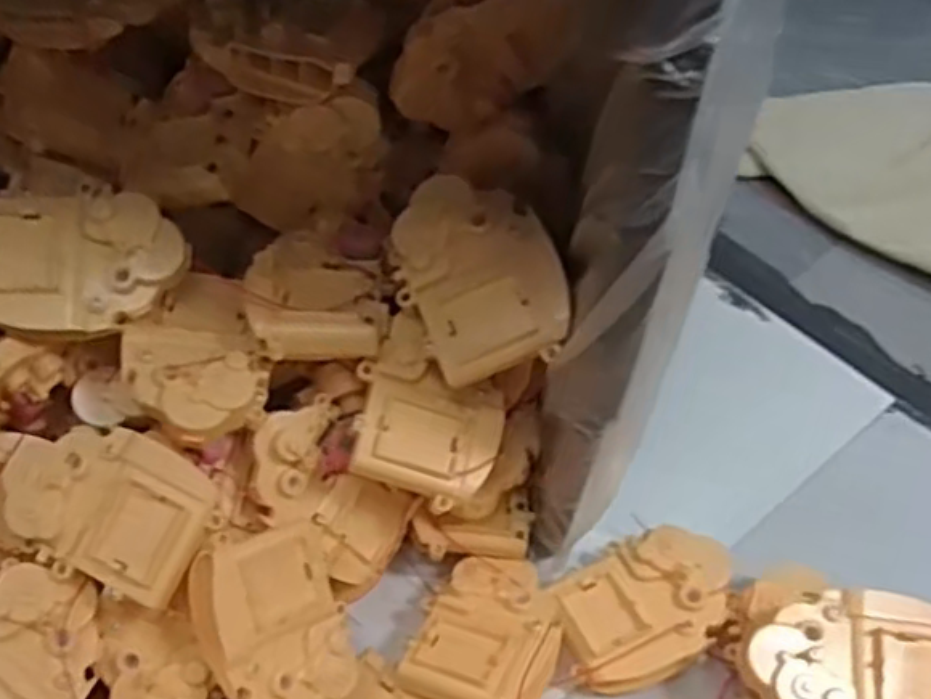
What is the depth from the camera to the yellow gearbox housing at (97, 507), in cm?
43.2
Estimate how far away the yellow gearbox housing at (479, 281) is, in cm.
44.0
